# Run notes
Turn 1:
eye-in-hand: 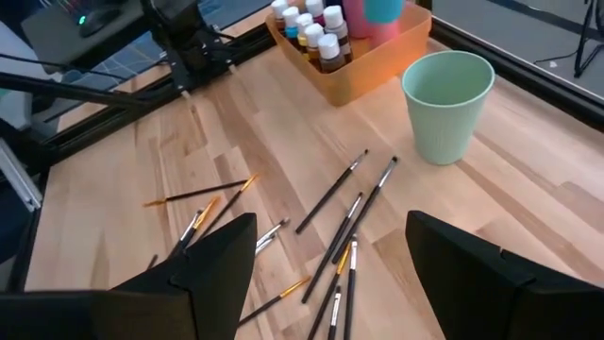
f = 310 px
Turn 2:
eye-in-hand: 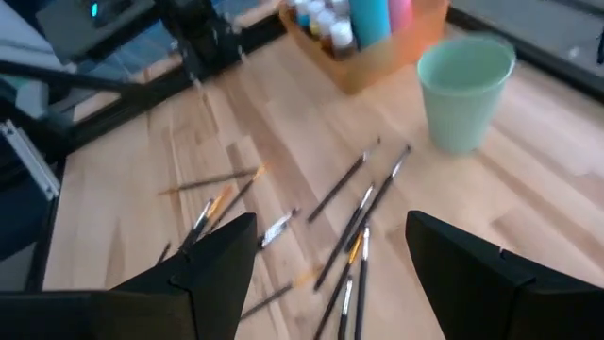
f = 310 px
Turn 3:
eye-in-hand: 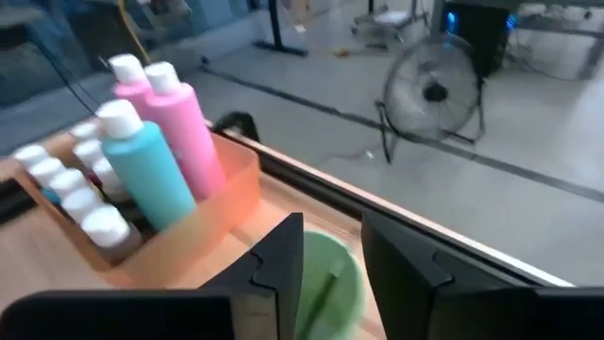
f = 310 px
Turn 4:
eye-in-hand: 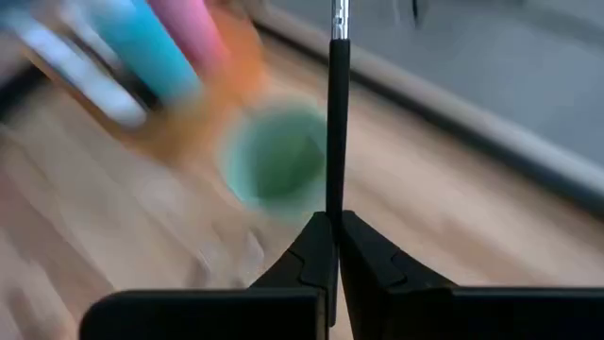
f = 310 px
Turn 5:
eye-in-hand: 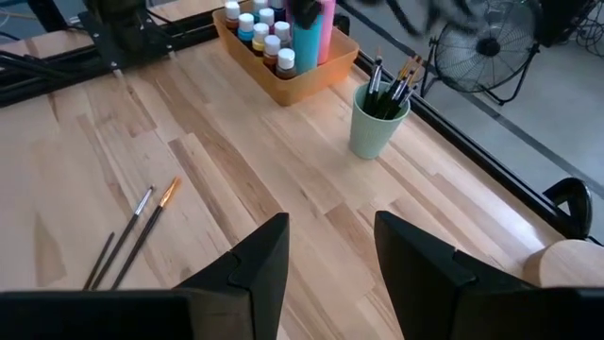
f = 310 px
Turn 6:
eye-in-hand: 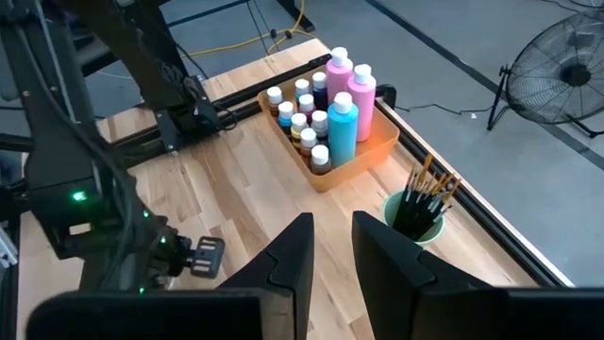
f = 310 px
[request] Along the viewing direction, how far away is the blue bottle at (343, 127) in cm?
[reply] 49.6 cm
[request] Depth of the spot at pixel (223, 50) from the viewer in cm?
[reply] 228.9 cm
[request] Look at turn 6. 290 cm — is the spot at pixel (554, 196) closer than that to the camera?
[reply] yes
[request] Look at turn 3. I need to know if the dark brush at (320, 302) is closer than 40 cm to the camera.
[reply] yes
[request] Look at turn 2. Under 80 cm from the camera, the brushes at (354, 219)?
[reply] yes
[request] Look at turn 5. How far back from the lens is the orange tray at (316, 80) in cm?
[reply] 56.1 cm
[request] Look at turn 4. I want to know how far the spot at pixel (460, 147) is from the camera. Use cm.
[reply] 29.2 cm
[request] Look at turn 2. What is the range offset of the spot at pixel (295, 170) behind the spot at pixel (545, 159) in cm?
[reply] 9.6 cm
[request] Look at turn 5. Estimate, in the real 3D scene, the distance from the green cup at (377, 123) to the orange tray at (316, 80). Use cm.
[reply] 18.9 cm
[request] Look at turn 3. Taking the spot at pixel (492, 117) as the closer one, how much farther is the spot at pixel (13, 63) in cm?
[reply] 43.1 cm
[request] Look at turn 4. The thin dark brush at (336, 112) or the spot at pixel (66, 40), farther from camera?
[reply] the spot at pixel (66, 40)
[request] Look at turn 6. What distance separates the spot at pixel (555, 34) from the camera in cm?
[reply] 135.7 cm
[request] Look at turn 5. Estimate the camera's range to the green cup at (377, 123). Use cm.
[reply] 42.2 cm
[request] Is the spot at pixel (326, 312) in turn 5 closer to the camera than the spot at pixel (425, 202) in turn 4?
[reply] no
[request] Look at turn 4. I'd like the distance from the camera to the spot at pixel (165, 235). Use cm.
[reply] 30.4 cm
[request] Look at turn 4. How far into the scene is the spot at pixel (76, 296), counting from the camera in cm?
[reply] 29.3 cm
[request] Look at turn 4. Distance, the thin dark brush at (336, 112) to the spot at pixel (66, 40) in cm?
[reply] 33.9 cm
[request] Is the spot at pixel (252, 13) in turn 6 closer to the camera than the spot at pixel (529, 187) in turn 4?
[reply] no
